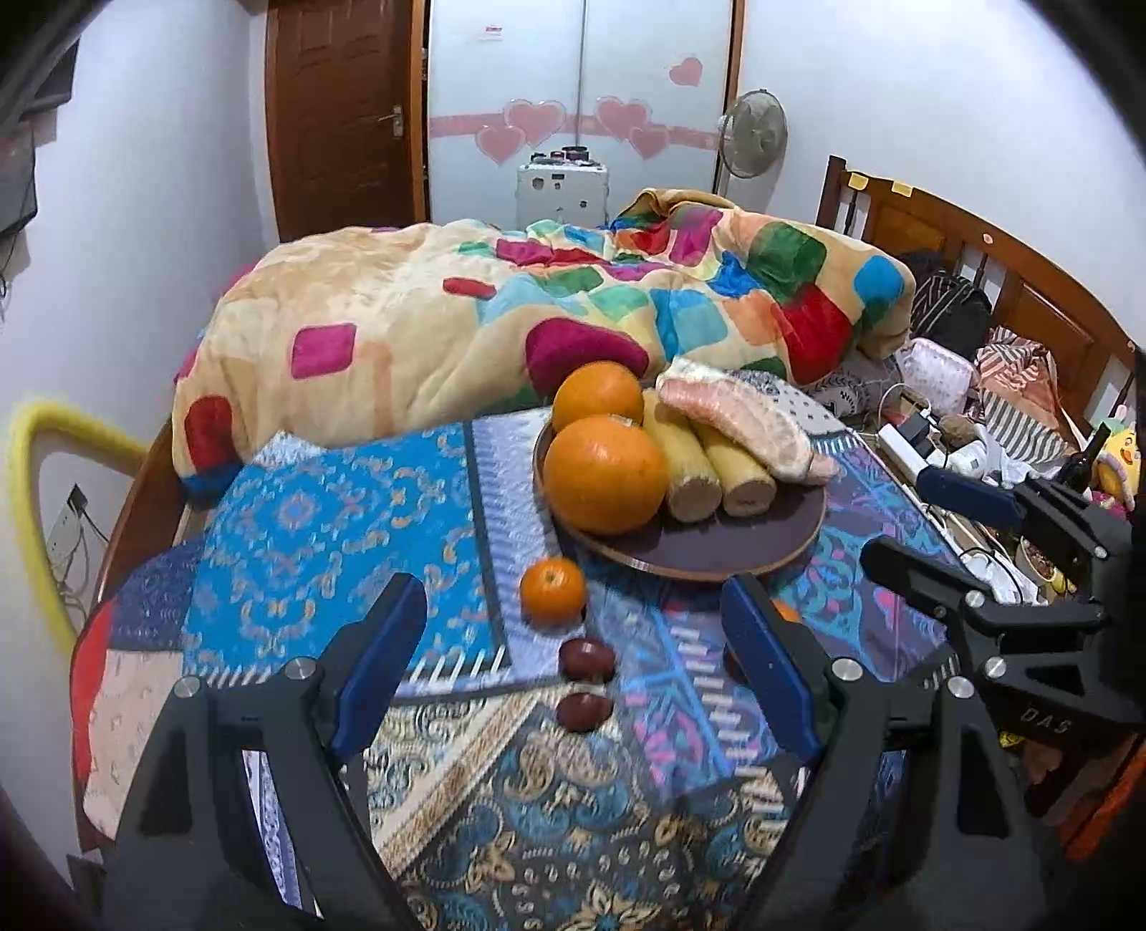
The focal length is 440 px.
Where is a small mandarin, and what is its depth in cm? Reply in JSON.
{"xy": [552, 589], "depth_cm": 20.2}
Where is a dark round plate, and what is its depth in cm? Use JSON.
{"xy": [717, 551], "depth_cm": 23.7}
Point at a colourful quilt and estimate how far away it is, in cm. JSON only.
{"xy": [502, 315], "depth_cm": 49.6}
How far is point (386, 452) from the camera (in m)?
0.31
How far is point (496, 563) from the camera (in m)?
0.24
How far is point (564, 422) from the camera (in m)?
0.28
